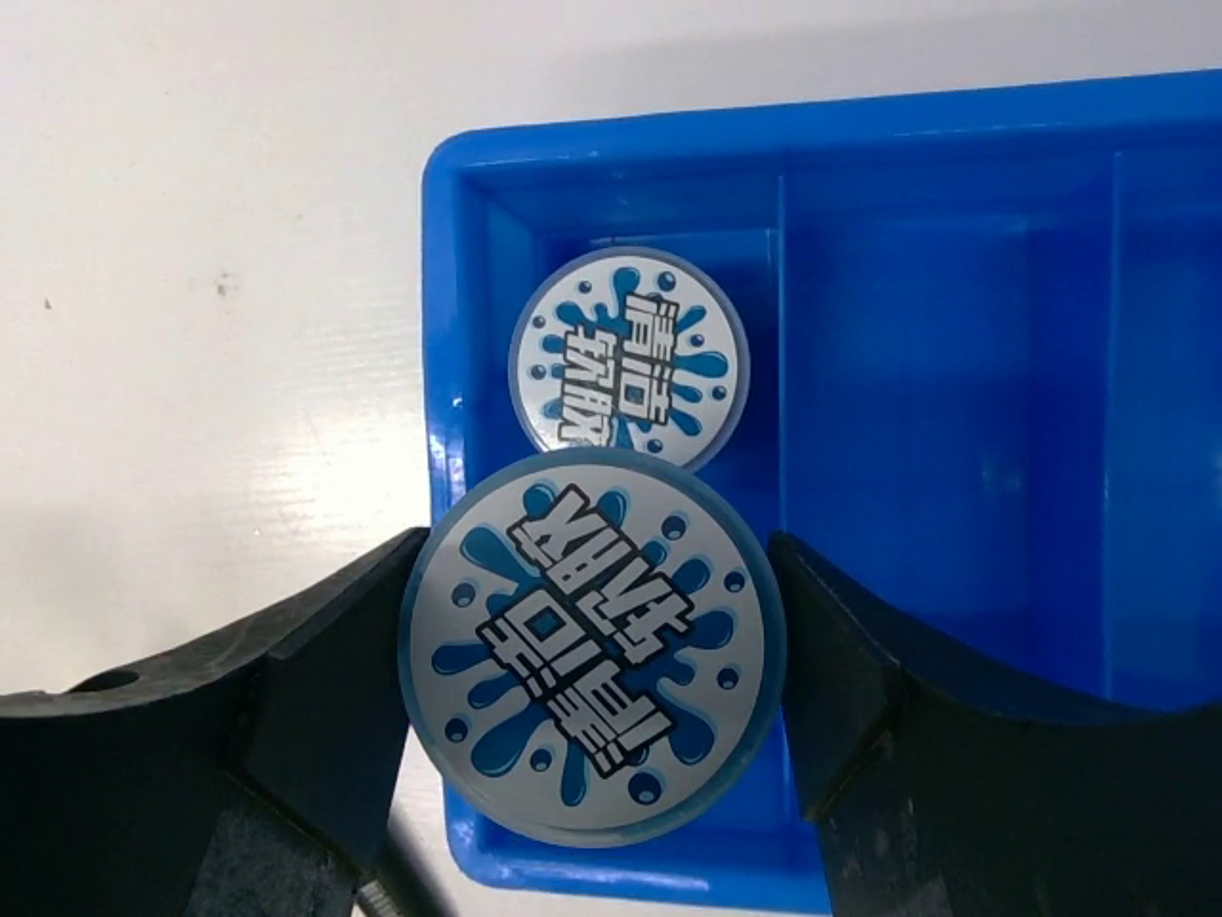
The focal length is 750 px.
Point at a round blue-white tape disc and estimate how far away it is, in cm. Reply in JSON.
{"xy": [592, 629], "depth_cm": 11.7}
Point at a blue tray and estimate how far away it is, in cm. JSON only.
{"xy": [974, 277], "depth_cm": 24.7}
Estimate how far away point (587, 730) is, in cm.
11.4
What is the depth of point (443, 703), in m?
0.12
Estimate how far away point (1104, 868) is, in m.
0.05
